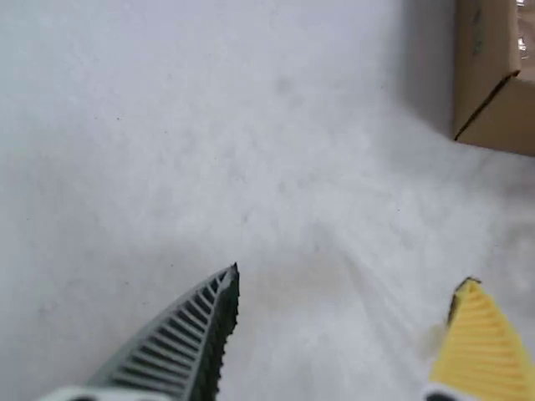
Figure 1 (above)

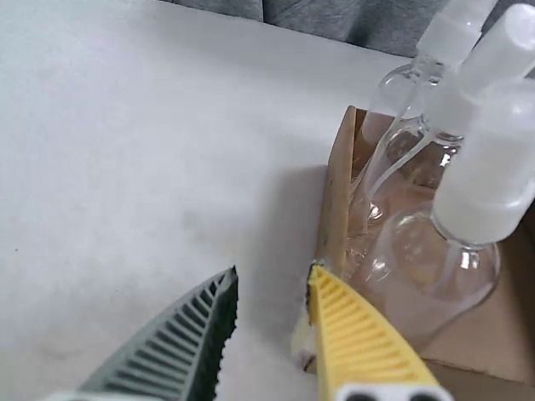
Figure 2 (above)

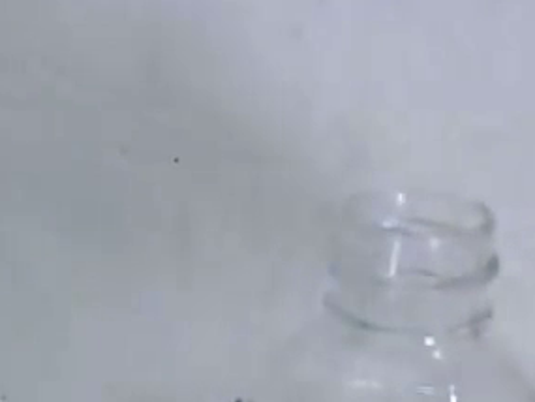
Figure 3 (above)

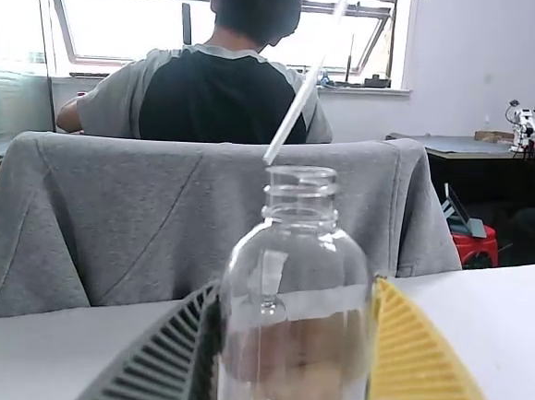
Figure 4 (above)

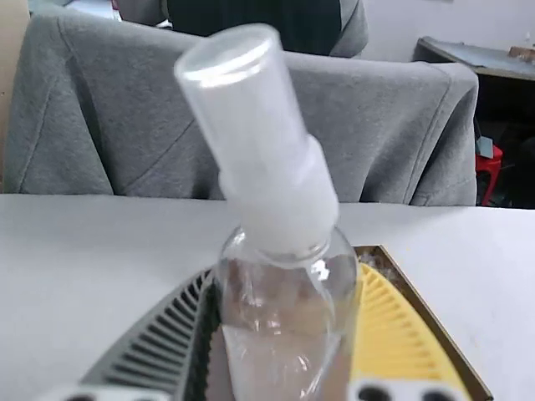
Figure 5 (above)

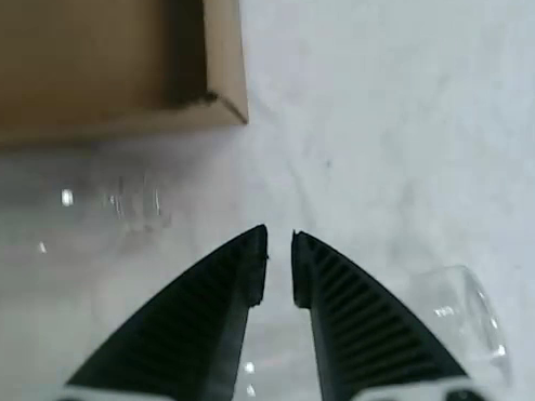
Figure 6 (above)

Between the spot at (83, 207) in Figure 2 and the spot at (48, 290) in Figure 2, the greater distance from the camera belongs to the spot at (83, 207) in Figure 2.
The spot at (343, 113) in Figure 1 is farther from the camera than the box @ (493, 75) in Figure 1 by 0.040 m.
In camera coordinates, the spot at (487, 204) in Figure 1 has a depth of 0.191 m.
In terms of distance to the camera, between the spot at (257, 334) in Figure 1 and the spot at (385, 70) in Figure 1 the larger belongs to the spot at (385, 70) in Figure 1.
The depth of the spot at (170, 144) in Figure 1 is 0.199 m.
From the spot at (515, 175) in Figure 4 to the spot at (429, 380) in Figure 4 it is 2.185 m.
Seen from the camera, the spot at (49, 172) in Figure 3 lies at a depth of 0.178 m.
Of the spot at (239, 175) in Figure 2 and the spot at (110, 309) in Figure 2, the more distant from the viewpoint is the spot at (239, 175) in Figure 2.
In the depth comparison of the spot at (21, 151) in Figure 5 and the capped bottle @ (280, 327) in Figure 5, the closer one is the capped bottle @ (280, 327) in Figure 5.
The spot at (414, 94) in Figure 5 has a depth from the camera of 0.401 m.
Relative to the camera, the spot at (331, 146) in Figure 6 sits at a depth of 0.188 m.
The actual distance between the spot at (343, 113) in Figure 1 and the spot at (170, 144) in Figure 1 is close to 0.094 m.
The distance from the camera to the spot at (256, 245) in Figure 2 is 0.208 m.
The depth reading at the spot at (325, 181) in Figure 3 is 0.175 m.
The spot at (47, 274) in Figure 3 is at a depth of 0.179 m.
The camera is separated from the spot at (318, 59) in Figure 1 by 0.215 m.
